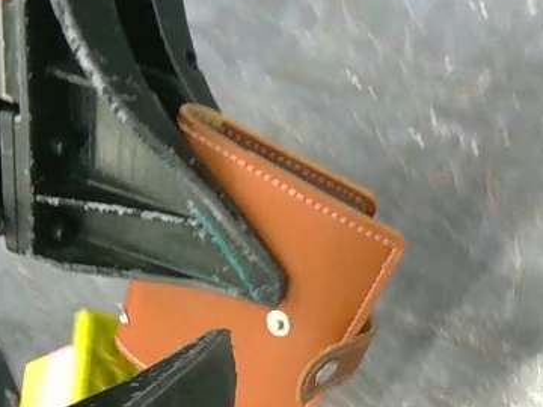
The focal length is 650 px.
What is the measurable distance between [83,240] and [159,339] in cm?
4.8

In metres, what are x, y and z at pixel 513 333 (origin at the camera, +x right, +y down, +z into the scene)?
(0.099, 0.053, 0.251)

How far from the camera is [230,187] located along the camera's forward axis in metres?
0.217

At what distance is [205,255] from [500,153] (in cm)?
14.6

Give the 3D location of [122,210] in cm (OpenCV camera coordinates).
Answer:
(-4.5, 0.3, 22.1)

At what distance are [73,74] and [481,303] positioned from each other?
175 millimetres

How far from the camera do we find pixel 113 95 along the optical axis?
20.0 centimetres

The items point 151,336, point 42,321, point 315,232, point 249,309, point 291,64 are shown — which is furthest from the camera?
point 42,321

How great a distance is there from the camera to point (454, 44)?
1.075ft

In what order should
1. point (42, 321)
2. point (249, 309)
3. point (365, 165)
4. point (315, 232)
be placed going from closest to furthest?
point (315, 232) → point (249, 309) → point (365, 165) → point (42, 321)

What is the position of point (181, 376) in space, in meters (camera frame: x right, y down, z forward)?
(-0.015, 0.029, 0.114)

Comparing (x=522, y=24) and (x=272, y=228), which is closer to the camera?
(x=272, y=228)

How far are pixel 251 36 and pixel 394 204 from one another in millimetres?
176

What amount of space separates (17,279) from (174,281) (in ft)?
1.043

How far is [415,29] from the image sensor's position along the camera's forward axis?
349mm

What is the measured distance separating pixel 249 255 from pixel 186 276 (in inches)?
0.98

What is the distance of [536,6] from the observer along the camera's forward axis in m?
0.304

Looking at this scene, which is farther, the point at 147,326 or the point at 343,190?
the point at 147,326

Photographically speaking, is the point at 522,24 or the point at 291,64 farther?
the point at 291,64

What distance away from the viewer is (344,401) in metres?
0.293

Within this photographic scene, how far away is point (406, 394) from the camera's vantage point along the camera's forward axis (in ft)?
0.897

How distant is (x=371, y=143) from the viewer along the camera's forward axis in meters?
0.339

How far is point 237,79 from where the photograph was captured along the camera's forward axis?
43.1 cm
